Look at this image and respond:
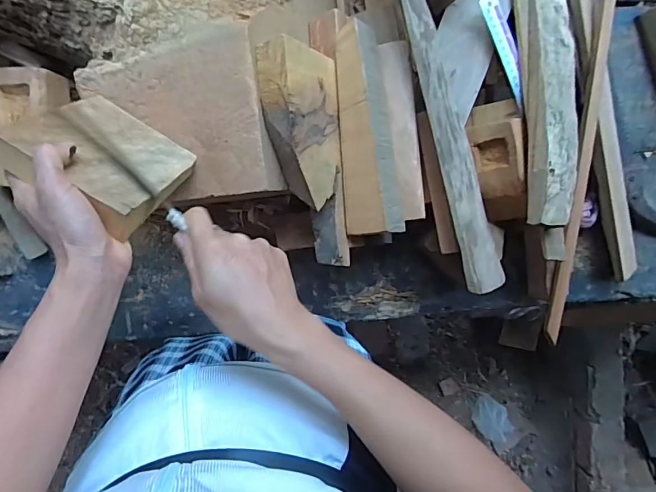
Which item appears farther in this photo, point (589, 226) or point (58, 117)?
point (589, 226)

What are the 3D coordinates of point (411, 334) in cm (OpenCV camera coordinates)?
(24.5, 26.4, 131.0)

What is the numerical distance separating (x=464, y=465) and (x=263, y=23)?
0.47 meters

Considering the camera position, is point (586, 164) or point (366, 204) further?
point (586, 164)

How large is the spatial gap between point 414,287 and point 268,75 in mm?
380

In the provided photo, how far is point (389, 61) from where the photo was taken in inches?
21.83

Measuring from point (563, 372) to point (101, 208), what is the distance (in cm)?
143.6

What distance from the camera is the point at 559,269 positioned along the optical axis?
2.082ft

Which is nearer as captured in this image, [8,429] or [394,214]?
[8,429]

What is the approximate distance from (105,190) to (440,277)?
1.577 ft

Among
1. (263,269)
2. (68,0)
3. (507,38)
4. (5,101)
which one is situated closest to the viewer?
(263,269)

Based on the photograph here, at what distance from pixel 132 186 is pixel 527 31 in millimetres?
527

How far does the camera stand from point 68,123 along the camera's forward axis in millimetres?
375

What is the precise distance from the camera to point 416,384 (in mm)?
1344

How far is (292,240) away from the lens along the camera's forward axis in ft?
1.99

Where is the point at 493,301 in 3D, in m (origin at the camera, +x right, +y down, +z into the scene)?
(0.257, 0.087, 0.699)

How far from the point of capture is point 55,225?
1.024 ft

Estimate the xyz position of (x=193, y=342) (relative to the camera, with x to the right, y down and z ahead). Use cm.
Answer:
(-18.4, 13.2, 58.7)

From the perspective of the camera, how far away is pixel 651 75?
69.9 centimetres

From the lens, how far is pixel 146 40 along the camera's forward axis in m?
0.46

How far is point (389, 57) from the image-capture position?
554 millimetres

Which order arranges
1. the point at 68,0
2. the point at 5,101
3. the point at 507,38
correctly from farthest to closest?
the point at 507,38 → the point at 5,101 → the point at 68,0

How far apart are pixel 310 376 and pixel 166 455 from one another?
12.8cm
